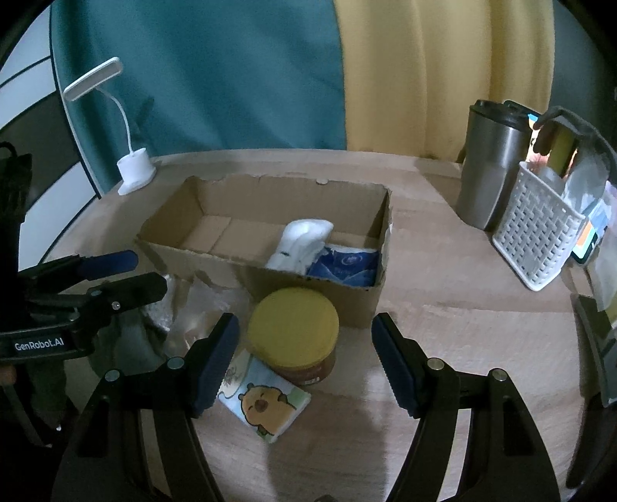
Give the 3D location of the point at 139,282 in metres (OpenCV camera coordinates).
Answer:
(-0.100, 0.018, 0.117)

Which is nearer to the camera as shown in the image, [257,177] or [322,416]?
[322,416]

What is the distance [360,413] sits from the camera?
0.480 ft

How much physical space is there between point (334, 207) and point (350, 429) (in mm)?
215

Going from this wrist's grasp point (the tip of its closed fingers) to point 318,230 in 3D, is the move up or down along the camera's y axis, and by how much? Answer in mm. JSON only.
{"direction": "up", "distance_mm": 57}

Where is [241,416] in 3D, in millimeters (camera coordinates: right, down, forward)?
(-45, 113, 132)

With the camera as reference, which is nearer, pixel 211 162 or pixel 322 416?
pixel 322 416

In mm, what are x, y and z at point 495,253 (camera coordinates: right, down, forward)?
(242, 2, 233)

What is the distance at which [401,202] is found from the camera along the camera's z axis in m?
0.321

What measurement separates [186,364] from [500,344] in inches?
9.86

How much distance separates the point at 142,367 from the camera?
145mm

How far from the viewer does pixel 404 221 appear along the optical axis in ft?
0.957

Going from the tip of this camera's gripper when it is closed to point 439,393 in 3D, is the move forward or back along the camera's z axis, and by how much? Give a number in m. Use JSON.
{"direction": "back", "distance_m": 0.074}

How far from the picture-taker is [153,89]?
38.8cm

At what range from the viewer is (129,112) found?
436 mm

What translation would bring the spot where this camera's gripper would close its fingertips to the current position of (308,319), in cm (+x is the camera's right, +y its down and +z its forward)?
(0.0, 0.5, 1.4)

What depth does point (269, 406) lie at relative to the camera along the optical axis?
0.446 ft

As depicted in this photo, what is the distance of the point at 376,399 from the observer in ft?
0.499

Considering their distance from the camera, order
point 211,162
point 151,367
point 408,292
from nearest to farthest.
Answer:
1. point 151,367
2. point 408,292
3. point 211,162

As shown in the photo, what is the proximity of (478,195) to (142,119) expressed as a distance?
768 mm

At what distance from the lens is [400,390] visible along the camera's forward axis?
0.232ft

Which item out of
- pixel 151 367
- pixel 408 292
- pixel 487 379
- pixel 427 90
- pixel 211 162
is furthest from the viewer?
pixel 211 162

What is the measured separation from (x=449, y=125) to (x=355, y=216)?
1.082ft

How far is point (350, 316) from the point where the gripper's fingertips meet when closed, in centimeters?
6.7

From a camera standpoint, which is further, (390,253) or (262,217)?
(262,217)

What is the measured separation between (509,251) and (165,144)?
0.793m

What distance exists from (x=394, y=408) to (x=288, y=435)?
83mm
